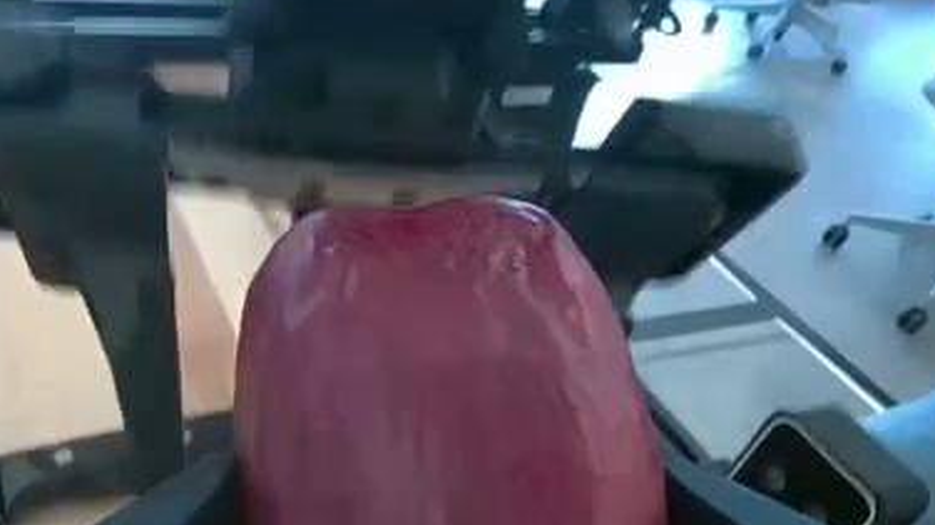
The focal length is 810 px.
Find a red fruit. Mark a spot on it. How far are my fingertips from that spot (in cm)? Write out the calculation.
Where the fingertips would meet: pixel (453, 490), depth ≈ 11.0 cm
Red fruit: pixel (446, 491), depth ≈ 8.2 cm
Forward = object depth − fingertip depth = 8.2 − 11.0 = -2.8 cm
Right of the fingertips ≈ -0.3 cm
Down from the fingertips ≈ -0.5 cm
Straight-line distance = √(forward² + right² + down²) = √((-2.8)² + (-0.3)² + (-0.5)²) = 2.9 cm
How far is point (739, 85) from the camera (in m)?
3.23
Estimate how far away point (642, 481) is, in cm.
8.7
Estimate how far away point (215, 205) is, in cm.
39.6
